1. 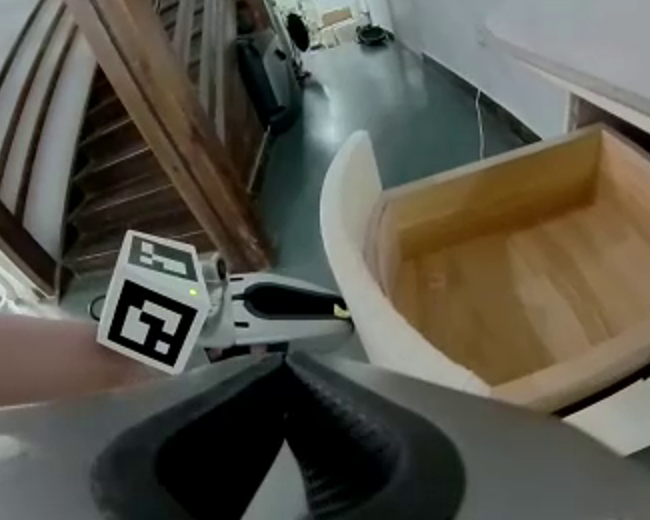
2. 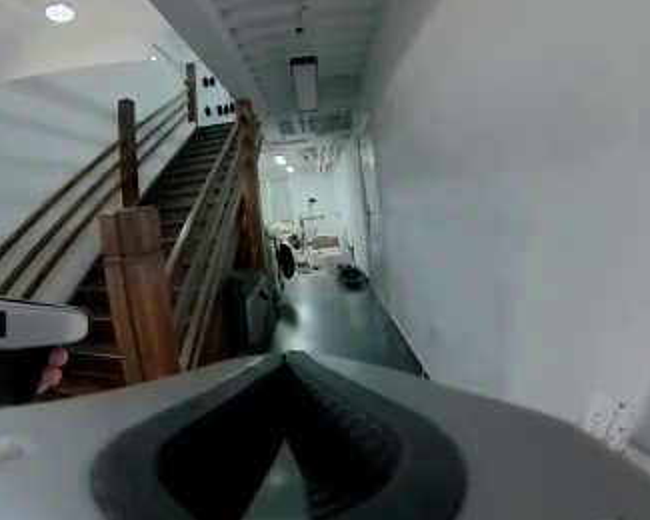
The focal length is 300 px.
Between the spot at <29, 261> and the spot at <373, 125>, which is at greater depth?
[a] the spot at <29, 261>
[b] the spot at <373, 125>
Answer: b
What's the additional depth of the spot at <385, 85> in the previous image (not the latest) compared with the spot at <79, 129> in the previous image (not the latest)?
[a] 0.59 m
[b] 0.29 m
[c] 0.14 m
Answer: a
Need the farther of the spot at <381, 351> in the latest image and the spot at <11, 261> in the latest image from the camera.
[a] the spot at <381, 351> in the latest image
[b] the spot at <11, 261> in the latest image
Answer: a
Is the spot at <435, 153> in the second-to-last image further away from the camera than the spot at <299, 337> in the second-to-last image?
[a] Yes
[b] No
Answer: a
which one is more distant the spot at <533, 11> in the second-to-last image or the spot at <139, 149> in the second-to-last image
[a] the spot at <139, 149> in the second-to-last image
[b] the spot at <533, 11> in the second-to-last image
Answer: a
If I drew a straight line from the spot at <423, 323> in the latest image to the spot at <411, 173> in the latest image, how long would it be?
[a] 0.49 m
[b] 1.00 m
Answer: b
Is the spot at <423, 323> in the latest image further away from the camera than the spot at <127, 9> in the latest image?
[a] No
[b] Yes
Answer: a
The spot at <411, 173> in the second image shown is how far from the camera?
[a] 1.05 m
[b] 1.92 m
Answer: b
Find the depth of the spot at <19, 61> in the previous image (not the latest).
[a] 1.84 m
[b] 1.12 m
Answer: b
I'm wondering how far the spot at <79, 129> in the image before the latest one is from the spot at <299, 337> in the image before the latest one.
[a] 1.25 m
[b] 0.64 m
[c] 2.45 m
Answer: c
